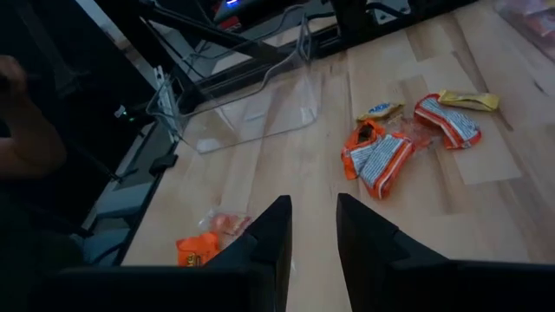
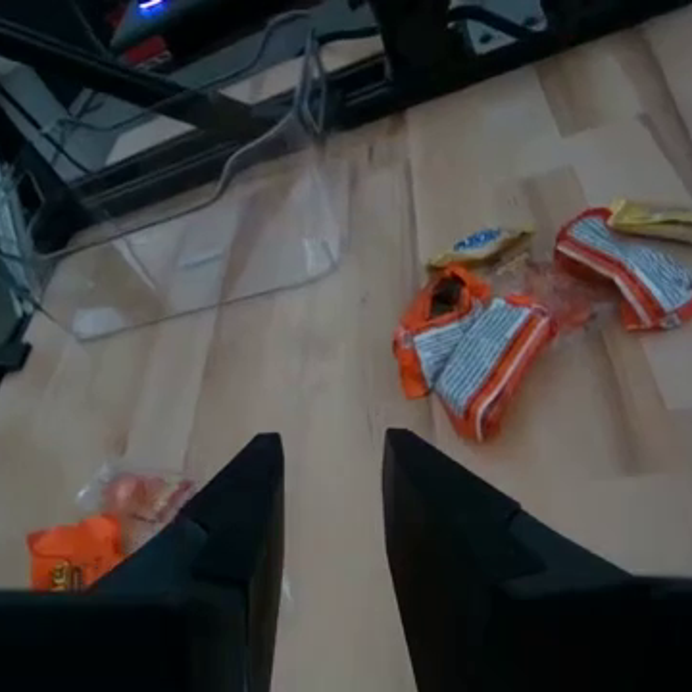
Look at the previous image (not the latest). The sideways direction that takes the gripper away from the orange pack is left.
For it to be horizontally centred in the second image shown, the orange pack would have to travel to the left.
